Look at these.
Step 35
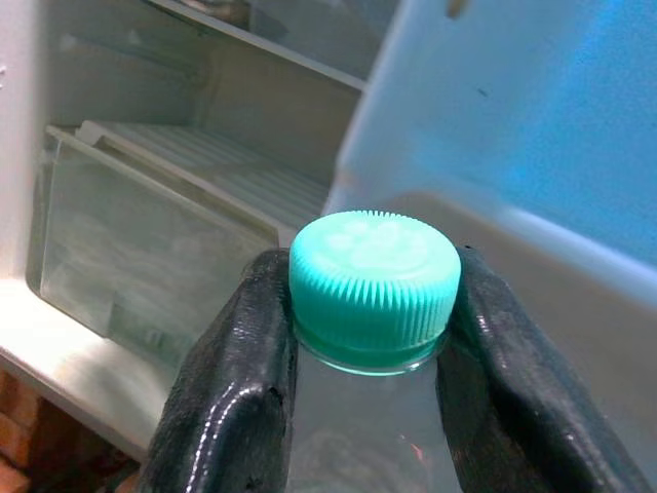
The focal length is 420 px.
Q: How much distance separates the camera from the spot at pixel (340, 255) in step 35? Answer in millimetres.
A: ~71 millimeters
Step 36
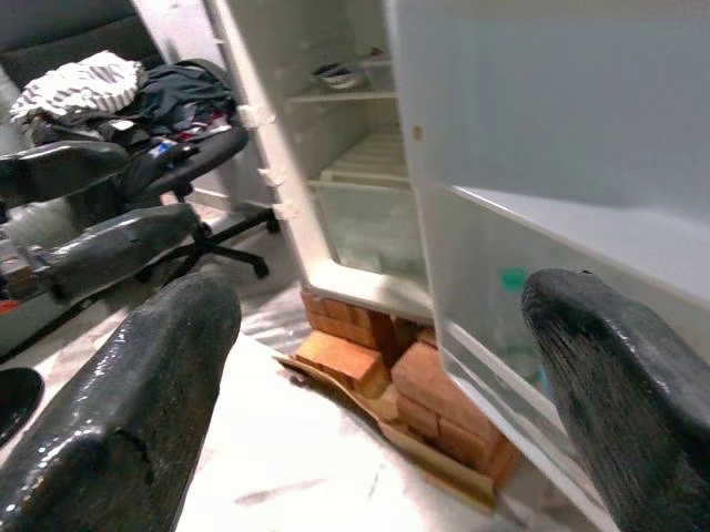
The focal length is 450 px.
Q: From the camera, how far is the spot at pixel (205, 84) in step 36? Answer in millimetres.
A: ~1399 millimeters
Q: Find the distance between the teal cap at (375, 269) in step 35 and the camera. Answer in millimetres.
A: ~67 millimeters
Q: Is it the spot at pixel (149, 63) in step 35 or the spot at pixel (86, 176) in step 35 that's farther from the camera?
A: the spot at pixel (149, 63) in step 35
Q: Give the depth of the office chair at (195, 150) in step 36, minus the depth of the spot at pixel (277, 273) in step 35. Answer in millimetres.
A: 1242 millimeters
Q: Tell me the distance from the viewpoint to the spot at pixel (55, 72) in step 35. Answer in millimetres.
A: ~465 millimeters
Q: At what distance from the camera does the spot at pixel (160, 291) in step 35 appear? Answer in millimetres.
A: ~481 millimeters
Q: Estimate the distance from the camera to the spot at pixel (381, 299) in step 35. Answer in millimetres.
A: ~64 millimeters
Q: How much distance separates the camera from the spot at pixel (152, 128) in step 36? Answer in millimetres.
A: ~1316 millimeters
